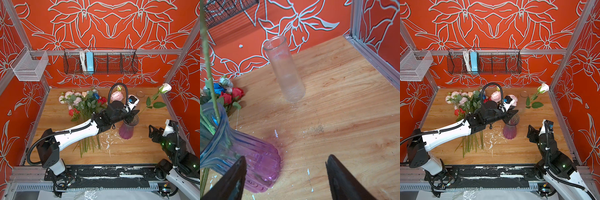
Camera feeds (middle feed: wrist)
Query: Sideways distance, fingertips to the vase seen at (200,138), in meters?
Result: For the vase seen at (200,138): 0.144 m left.
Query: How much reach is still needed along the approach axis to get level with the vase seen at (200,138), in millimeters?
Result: About 78 mm along the axis.
